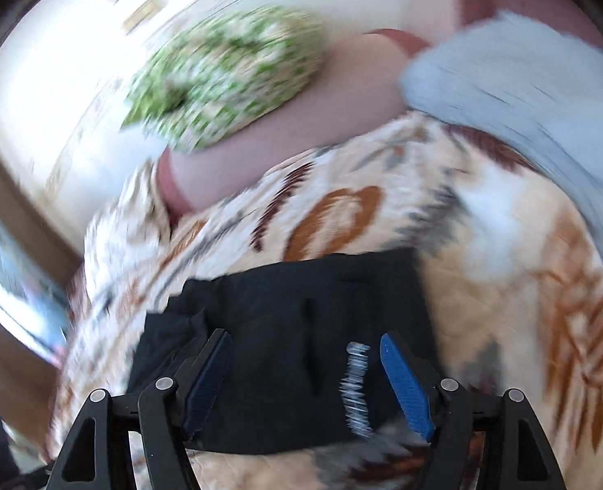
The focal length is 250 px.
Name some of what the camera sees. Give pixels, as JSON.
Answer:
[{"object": "pants", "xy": [285, 307]}]

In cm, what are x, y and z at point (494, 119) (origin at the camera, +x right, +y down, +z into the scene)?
(21.3, -14.7, 19.1)

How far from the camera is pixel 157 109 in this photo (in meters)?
0.479

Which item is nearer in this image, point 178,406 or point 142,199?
point 178,406

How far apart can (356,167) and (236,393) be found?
345 mm

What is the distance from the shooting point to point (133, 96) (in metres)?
0.451

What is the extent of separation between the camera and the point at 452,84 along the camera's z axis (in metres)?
0.255

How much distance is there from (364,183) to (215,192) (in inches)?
15.33

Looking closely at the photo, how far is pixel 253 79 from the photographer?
0.359m

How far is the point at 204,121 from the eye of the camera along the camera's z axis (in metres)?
0.458

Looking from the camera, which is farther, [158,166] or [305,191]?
[158,166]

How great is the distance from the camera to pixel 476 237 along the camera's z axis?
0.623 feet

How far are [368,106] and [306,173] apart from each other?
0.209m

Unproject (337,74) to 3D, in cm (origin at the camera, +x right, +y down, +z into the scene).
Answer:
(7.3, -36.2, 43.5)

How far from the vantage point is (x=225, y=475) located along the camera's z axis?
0.439 ft

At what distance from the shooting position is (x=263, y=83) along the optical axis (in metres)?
0.375

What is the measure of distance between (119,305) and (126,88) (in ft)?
1.827

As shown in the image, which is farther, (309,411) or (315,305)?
(315,305)
